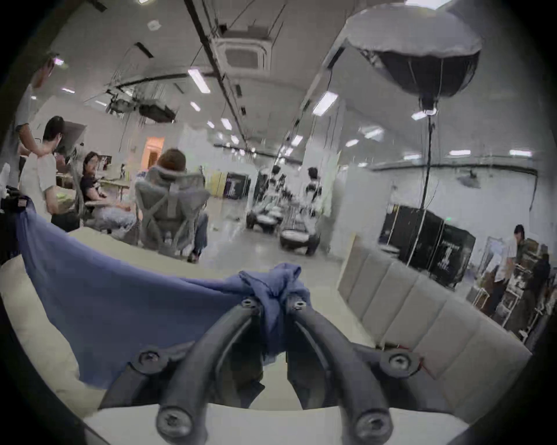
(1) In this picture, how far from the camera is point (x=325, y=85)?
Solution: That's 14.0 feet.
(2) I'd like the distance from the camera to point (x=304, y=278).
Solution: Around 6.8 feet.
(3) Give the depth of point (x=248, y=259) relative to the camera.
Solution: Close to 7.4 feet.
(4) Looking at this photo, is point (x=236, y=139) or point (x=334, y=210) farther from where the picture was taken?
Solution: I think point (x=236, y=139).
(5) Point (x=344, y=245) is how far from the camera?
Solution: Somewhere near 9.8 feet.
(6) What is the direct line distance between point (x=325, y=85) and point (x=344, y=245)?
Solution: About 17.5 feet.
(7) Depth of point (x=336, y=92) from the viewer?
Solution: I'd estimate 14.7 feet.
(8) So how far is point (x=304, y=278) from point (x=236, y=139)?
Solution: approx 25.1 feet
